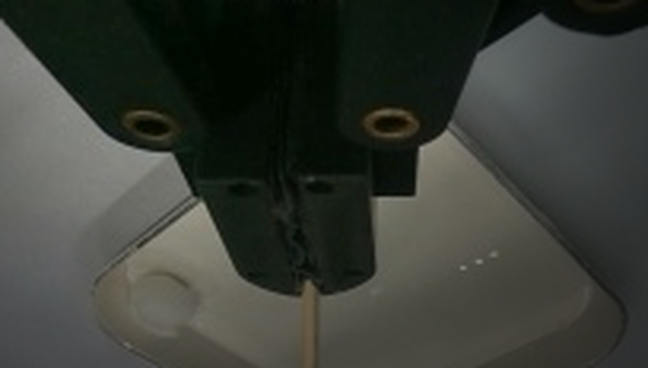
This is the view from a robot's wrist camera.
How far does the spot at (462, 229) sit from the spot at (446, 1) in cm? about 18.2 cm
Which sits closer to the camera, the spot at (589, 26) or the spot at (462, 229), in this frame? the spot at (589, 26)
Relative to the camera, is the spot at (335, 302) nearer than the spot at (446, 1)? no
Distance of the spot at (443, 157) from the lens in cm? about 21.3 cm
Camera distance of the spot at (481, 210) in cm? about 22.6 cm
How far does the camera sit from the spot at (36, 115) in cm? about 21.6 cm
